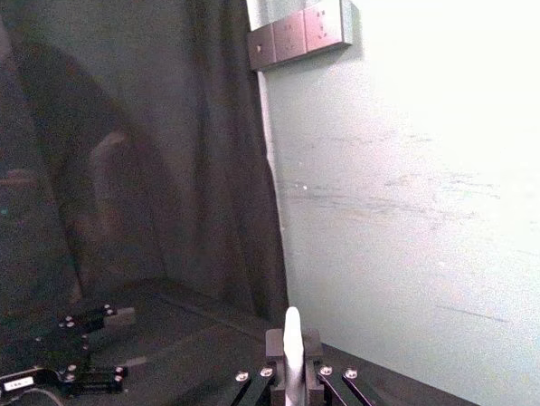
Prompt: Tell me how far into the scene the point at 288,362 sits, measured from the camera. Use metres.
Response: About 0.140 metres

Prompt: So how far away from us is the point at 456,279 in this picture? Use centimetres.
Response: About 67.2 centimetres

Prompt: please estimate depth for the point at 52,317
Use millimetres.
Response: About 717 millimetres

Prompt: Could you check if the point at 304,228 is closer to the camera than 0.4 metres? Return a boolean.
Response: False

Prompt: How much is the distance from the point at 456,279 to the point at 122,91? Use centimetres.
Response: About 78.5 centimetres

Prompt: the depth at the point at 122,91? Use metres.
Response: About 0.773 metres

